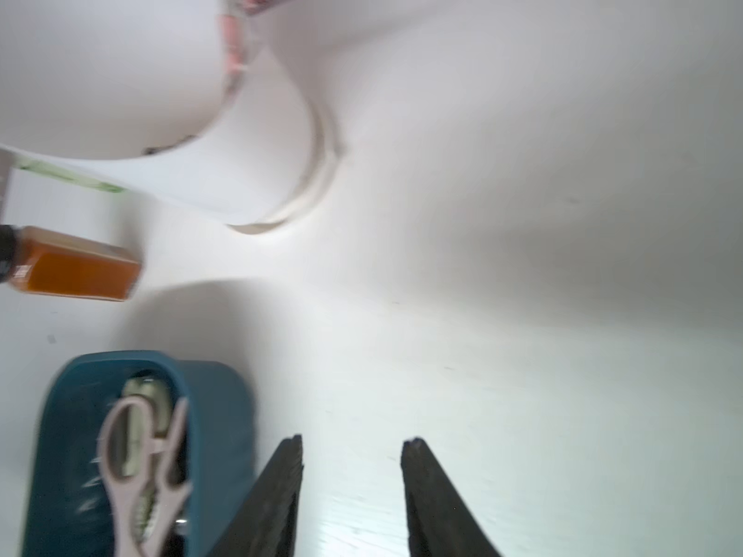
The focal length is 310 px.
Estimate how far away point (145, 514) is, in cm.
21.0
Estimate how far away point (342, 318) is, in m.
0.220
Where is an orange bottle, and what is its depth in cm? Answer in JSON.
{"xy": [74, 275], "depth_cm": 26.4}
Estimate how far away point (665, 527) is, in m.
0.145
